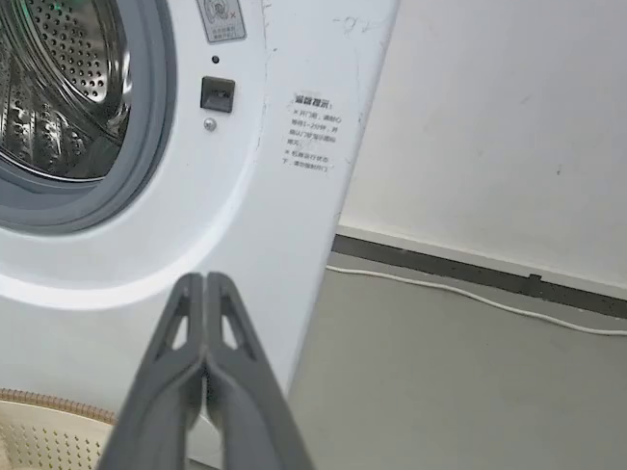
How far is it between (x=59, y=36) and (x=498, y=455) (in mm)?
871

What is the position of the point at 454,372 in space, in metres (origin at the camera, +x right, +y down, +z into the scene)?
(0.216, 0.219, 0.818)

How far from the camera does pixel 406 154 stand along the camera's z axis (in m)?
0.882

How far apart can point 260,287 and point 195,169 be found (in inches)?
4.17

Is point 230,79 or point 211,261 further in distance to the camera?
point 211,261

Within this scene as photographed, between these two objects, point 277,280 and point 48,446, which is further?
point 48,446

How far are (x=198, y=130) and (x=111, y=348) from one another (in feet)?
0.855

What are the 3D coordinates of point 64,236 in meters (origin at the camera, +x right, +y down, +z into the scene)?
(-0.235, 0.000, 0.410)

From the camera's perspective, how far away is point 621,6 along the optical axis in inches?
28.92

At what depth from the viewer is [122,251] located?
406mm

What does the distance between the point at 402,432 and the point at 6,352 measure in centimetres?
54.9

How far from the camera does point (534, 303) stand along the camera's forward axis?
98.1 cm

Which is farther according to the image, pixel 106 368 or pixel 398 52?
pixel 398 52

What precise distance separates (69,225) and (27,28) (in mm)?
377

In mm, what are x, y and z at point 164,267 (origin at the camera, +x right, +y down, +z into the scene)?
(-133, 28, 405)

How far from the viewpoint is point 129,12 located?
11.40 inches

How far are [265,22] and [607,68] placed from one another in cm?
67.2

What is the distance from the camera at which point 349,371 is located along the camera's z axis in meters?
0.774

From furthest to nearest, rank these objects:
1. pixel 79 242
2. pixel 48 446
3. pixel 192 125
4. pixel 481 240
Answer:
pixel 481 240 → pixel 48 446 → pixel 79 242 → pixel 192 125

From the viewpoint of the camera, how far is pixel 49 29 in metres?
0.633

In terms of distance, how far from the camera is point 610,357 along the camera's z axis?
0.913m

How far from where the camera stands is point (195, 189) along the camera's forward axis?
361 mm

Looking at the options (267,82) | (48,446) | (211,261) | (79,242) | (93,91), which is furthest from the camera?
(93,91)
